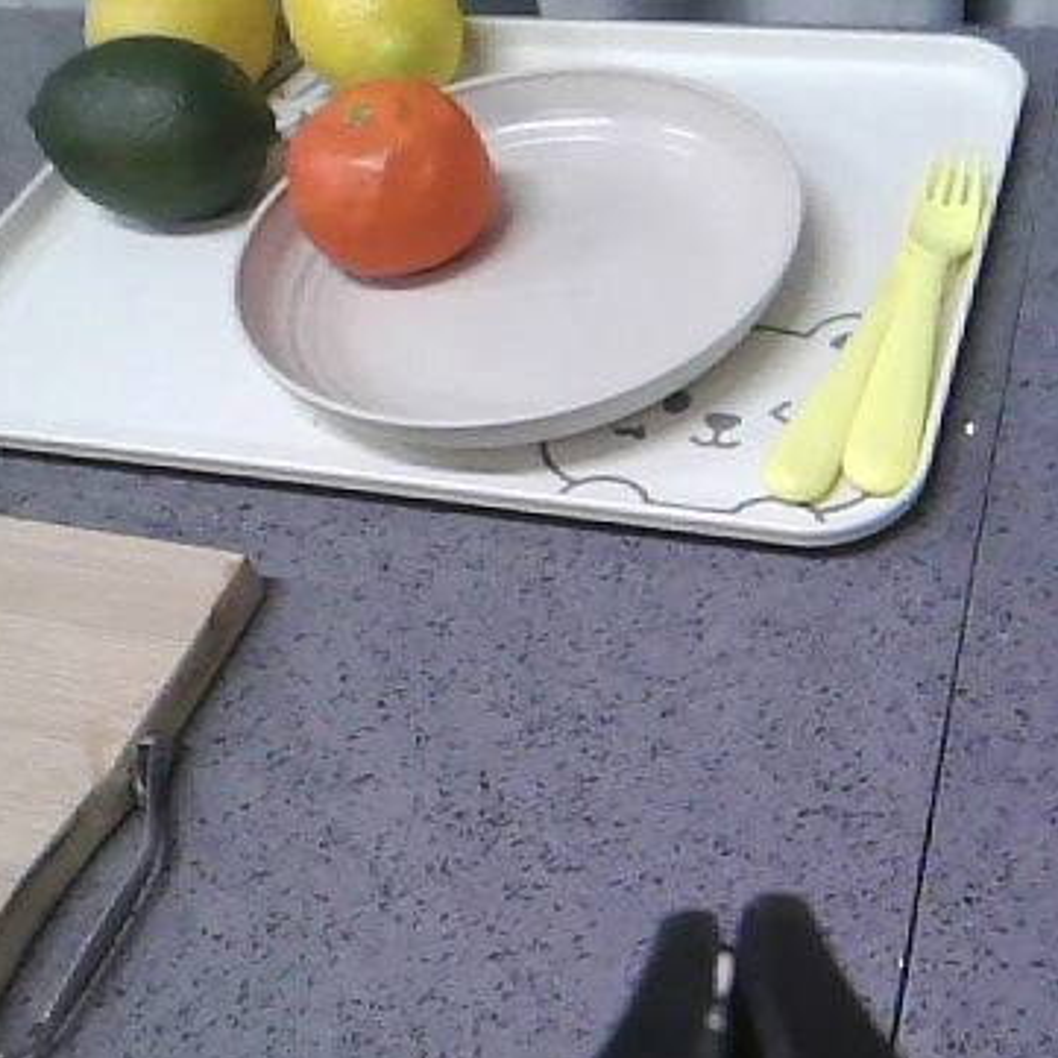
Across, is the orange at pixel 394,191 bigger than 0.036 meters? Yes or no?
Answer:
yes
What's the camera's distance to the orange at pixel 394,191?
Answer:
49.1 centimeters
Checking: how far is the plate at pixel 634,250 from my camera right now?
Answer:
53.3 centimeters
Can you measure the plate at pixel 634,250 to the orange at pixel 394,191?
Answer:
9.0 centimeters
